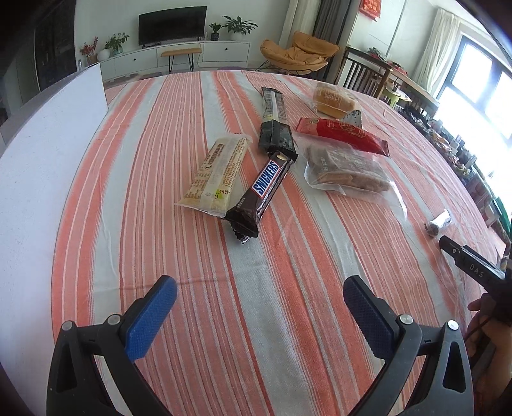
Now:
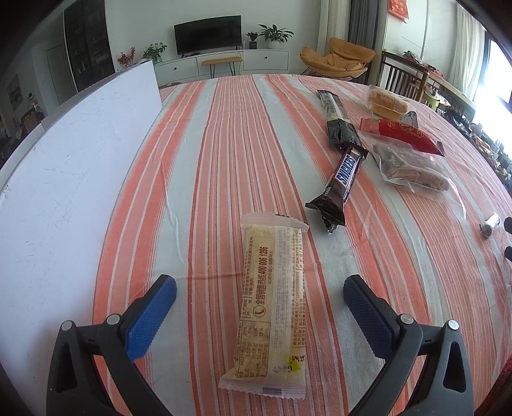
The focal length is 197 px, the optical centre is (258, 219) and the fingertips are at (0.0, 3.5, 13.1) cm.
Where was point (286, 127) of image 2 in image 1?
[218, 130]
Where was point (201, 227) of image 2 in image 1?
[129, 240]
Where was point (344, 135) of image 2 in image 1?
[274, 138]
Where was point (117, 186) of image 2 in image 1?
[61, 202]
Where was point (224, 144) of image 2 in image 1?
[156, 152]
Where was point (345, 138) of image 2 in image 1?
[275, 141]
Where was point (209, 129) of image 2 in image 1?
[145, 135]
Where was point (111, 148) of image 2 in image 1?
[54, 165]
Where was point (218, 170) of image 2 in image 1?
[147, 181]
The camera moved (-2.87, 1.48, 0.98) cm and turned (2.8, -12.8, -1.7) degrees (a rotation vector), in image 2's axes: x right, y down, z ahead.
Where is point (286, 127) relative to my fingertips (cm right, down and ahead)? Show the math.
Match in image 1: (218, 130)
Lens distortion: too large to triangulate
Estimated depth ≈ 22.1 cm
Right of the camera ≈ 3.4 cm
Down from the camera ≈ -11.3 cm
Offset = (right, down, depth) - fingertips = (3.4, -11.3, 22.1) - (0.0, 3.5, 13.1) = (3.4, -14.8, 9.0) cm
Between the fingers? no
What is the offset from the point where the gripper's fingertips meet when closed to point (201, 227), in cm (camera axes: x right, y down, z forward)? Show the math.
Match in image 1: (129, 240)
Lens distortion: too large to triangulate
Estimated depth ≈ 13.6 cm
Right of the camera = (x - centre x) × depth / focal length = (201 - 258) × 13.6 / 197 = -3.9 cm
Down from the camera = (y - centre y) × depth / focal length = (227 - 219) × 13.6 / 197 = 0.6 cm
Offset = (right, down, depth) - fingertips = (-3.9, 0.6, 13.6) - (0.0, 3.5, 13.1) = (-3.9, -2.9, 0.5) cm
Between the fingers? no
